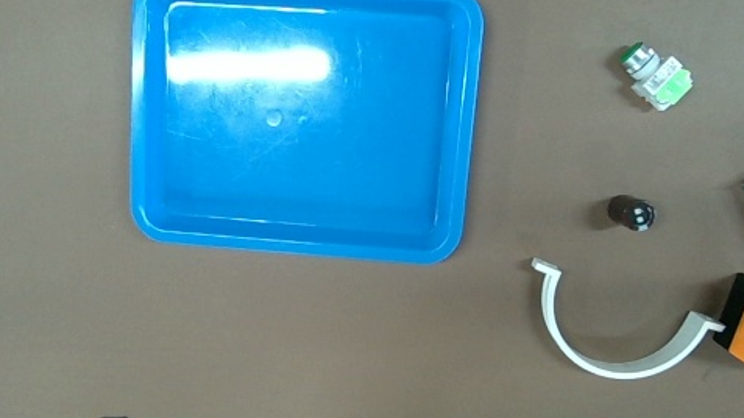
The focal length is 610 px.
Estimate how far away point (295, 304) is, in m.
0.65
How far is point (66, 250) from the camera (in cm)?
65.2
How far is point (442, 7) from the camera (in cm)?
56.7
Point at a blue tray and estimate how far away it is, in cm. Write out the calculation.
Position in the image: (156, 111)
Opposite edges: (131, 106), (472, 127)
Size in pixels = √((472 - 131)² + (127 - 106)²) = 342 px
True size ≈ 33.3 cm
Distance from the camera = focal length × true size / size in pixels = 610 × 33.3 / 342 = 59.4 cm
